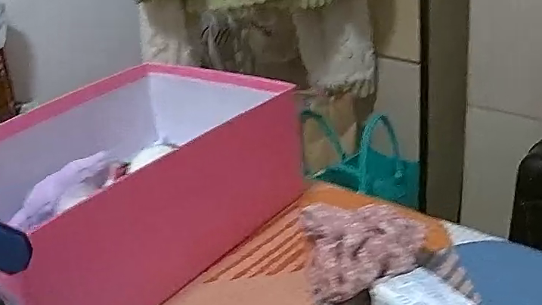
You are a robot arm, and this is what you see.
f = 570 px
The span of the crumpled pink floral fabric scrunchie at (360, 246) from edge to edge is 77 mm.
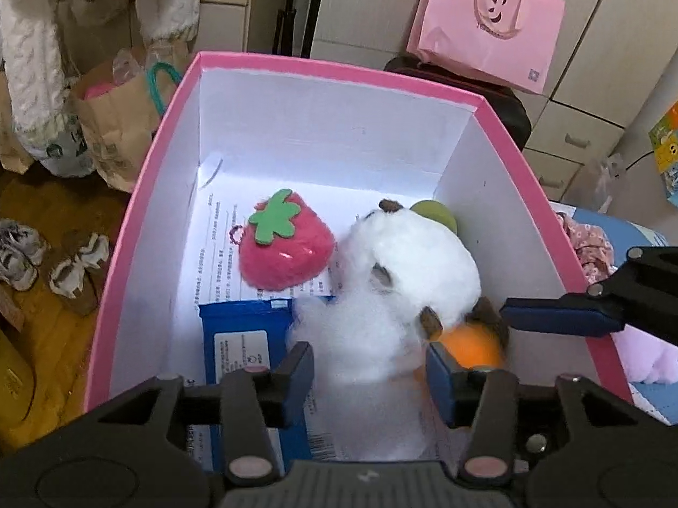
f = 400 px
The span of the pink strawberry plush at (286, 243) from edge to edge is 60 mm.
